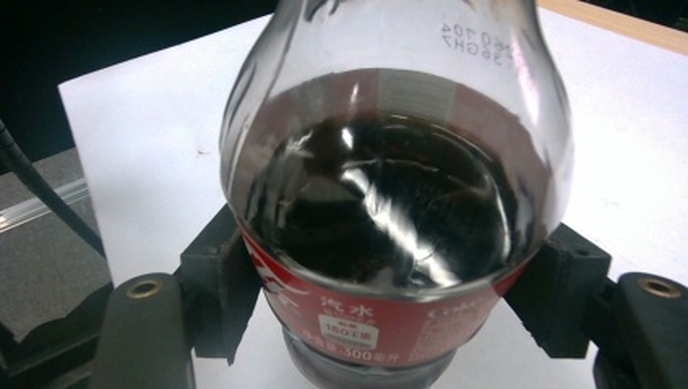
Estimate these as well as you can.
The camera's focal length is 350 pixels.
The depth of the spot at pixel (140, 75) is 374 mm.
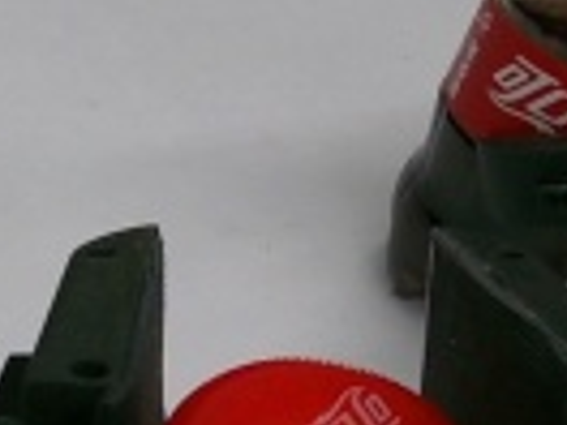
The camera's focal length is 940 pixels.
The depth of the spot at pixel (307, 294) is 300 mm.
